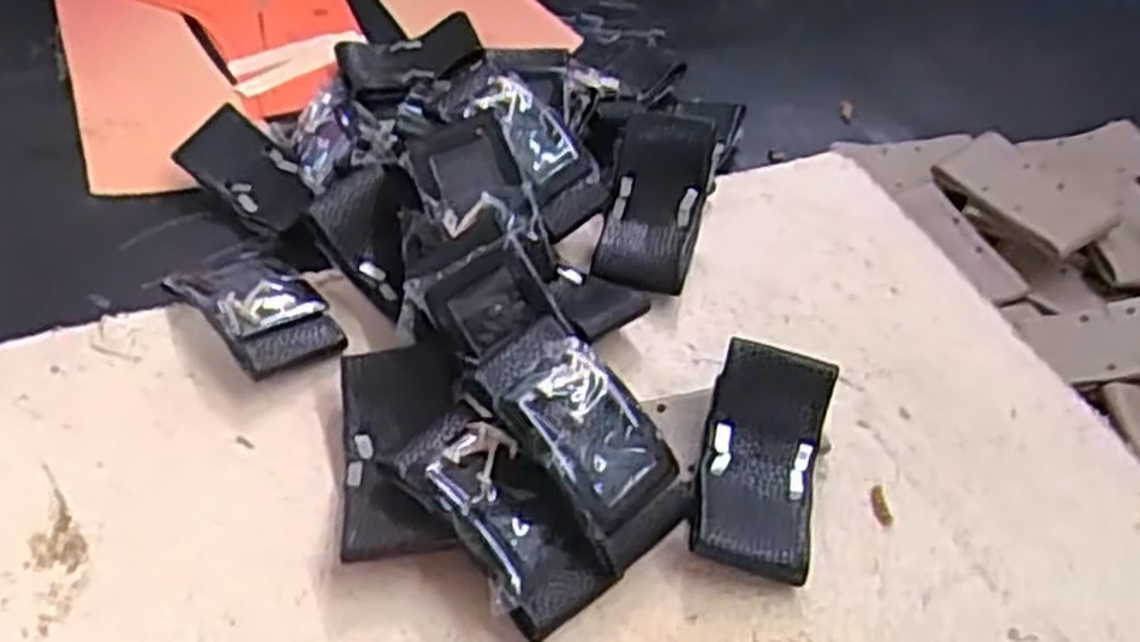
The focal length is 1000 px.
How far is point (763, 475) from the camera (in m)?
0.243
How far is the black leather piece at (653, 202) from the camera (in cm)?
31.2
